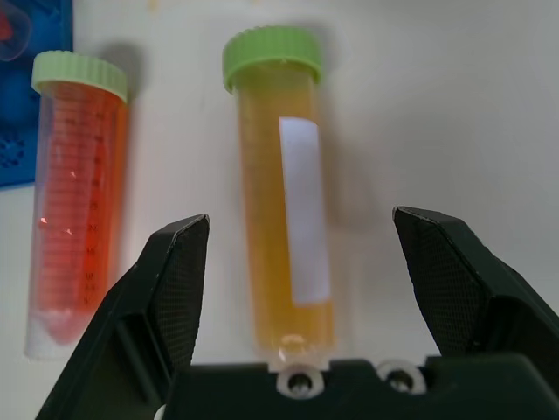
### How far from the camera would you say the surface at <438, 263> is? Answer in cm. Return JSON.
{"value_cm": 7.8}

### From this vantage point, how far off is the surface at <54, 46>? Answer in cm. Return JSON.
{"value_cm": 16.0}

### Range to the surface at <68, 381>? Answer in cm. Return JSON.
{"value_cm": 5.4}

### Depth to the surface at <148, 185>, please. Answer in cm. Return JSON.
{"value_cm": 15.6}

